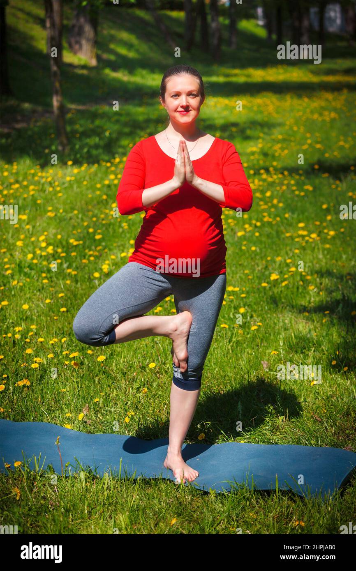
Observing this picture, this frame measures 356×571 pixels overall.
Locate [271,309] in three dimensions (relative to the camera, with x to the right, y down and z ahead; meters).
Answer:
(0.86, 0.22, 5.21)

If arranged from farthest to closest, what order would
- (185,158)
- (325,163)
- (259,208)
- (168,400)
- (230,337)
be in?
1. (325,163)
2. (259,208)
3. (230,337)
4. (168,400)
5. (185,158)

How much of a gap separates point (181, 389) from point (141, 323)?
0.47 m

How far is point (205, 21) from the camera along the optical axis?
108 ft

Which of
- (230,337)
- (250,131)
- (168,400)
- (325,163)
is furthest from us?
(250,131)

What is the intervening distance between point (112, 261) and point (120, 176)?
121 inches

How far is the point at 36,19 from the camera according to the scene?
829 inches

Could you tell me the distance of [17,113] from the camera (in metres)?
13.0

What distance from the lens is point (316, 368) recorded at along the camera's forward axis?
422 centimetres

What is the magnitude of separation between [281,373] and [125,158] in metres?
6.65

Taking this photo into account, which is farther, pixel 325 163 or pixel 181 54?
pixel 181 54

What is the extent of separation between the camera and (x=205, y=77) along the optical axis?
23.7 meters

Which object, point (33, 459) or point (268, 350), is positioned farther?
point (268, 350)

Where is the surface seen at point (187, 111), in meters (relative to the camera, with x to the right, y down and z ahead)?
(0.05, -0.86, 2.78)

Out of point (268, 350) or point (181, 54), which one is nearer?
point (268, 350)

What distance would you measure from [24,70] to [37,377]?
47.1ft

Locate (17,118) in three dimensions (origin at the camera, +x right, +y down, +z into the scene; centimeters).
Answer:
(-358, -372, 1264)

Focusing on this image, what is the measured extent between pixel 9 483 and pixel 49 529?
456mm

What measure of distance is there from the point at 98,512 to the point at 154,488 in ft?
1.10

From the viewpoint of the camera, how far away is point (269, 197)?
854 centimetres

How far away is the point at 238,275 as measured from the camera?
5902 mm

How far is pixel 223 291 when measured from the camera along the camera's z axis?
9.81ft

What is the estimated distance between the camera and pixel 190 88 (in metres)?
2.77
